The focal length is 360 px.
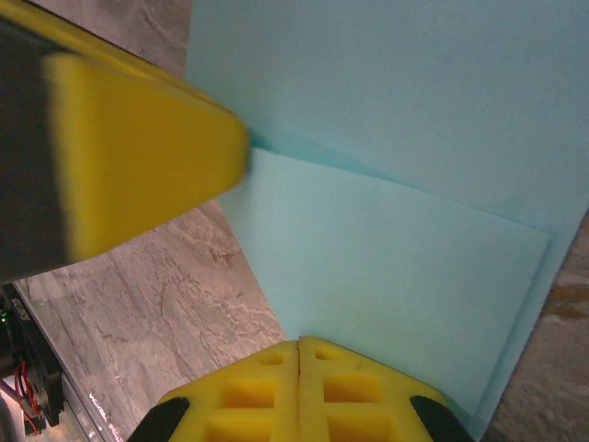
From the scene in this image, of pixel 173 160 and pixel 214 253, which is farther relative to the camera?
pixel 214 253

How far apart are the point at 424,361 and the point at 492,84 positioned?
0.05 m

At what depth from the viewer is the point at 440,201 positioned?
65 mm

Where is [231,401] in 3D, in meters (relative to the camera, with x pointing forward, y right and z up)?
(0.072, -0.013, -0.036)

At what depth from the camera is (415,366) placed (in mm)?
74

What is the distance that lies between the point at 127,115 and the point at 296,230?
4.5cm

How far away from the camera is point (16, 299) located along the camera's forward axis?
370 millimetres

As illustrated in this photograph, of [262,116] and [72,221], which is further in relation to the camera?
[262,116]

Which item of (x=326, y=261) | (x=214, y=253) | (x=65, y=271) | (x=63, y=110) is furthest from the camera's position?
(x=65, y=271)

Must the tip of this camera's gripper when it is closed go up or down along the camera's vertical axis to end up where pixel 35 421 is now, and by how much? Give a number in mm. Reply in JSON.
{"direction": "down", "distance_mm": 156}

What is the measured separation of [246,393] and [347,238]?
38 millimetres

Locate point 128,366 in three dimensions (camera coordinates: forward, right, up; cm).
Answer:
(18.9, -8.9, -7.7)

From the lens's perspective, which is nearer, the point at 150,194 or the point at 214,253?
the point at 150,194

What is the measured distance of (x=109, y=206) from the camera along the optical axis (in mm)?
64

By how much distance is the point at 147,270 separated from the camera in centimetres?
15.3

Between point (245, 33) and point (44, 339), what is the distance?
353mm

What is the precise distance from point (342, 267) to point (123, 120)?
0.173 ft

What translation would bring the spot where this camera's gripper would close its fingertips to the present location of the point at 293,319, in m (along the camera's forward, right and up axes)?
(0.003, -0.002, 0.009)

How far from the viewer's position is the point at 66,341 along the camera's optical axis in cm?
27.0

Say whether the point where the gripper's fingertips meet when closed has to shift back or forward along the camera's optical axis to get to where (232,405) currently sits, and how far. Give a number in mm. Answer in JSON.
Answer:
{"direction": "back", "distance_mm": 21}

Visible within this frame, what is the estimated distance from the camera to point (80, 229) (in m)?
0.06

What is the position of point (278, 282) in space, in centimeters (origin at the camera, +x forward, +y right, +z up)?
(9.7, -0.5, -1.6)

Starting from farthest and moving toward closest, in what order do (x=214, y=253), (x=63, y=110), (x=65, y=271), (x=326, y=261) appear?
(x=65, y=271) → (x=214, y=253) → (x=326, y=261) → (x=63, y=110)

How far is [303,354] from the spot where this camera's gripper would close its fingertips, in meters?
0.01

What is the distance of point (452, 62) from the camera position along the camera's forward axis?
6.0 centimetres

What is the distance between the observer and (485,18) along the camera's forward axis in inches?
2.21

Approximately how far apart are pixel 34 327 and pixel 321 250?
1.207ft
